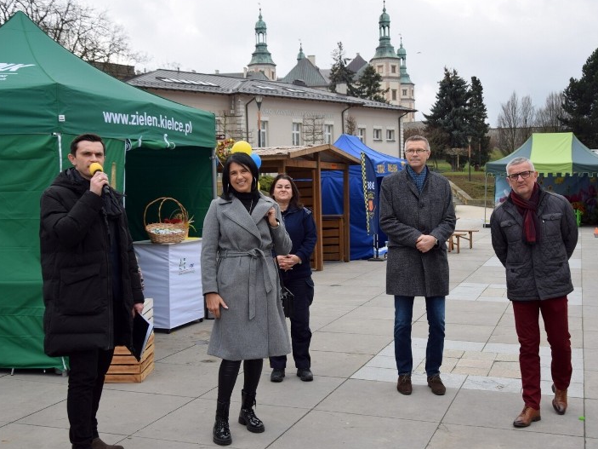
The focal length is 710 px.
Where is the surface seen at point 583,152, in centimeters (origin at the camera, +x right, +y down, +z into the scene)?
(1047, -266, 2576)

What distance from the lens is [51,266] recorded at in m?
3.84

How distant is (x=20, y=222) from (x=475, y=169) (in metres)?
62.7

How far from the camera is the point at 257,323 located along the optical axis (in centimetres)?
430

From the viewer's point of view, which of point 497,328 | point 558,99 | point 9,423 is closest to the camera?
point 9,423

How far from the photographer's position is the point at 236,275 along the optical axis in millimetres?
4283

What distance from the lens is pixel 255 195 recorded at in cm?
449

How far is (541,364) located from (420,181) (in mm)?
2136

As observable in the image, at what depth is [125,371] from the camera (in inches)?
229

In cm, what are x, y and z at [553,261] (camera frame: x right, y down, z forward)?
(166, 24, 459)

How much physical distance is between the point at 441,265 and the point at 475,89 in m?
68.4

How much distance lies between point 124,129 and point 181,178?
2393 mm

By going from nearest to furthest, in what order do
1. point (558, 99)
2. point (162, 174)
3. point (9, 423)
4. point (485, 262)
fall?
point (9, 423), point (162, 174), point (485, 262), point (558, 99)

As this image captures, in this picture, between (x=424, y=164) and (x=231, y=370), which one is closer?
(x=231, y=370)

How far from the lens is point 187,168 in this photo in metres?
9.20

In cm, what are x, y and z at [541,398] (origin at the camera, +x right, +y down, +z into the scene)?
(174, 125, 504)

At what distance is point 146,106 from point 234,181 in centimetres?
319

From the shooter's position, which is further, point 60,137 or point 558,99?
point 558,99

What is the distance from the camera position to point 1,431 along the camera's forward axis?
468cm

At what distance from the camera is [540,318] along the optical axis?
8.24 meters

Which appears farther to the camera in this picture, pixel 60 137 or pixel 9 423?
pixel 60 137

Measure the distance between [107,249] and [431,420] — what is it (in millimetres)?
2408

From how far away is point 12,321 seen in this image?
6.10 meters
